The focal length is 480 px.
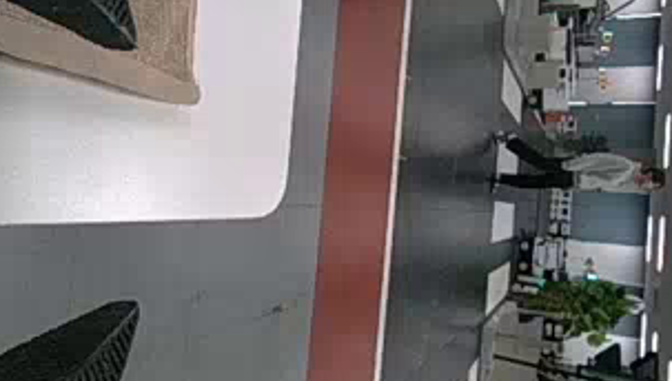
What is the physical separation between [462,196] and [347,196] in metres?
2.510

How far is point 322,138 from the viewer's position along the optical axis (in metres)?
2.196

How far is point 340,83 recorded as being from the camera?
2.310 m

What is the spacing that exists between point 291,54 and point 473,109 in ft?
15.469

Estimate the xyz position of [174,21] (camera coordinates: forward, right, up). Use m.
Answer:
(0.318, -0.109, 0.114)

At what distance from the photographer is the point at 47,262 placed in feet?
3.462

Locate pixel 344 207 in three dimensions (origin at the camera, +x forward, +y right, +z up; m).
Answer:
(2.454, 0.044, -0.083)

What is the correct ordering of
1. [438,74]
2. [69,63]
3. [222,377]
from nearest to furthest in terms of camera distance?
[69,63] < [222,377] < [438,74]

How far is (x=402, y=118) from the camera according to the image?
310.5 cm

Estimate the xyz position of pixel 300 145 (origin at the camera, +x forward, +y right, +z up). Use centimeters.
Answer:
(202.8, -15.0, 19.3)

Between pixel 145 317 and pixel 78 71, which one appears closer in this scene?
pixel 78 71

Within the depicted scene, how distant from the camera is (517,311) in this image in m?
8.006

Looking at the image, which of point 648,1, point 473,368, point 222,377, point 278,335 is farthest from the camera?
point 648,1

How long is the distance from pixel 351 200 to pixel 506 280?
233.38 inches

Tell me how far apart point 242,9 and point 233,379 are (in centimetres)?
158.6

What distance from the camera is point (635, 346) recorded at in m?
11.940

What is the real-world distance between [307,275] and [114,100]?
6.240 feet

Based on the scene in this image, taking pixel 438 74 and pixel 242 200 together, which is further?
pixel 438 74

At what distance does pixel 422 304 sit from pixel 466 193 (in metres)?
1.530

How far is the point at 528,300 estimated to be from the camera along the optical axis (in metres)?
8.033

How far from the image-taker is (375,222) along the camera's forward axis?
2837mm

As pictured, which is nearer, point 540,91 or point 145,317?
point 145,317

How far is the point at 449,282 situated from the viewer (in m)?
4.492
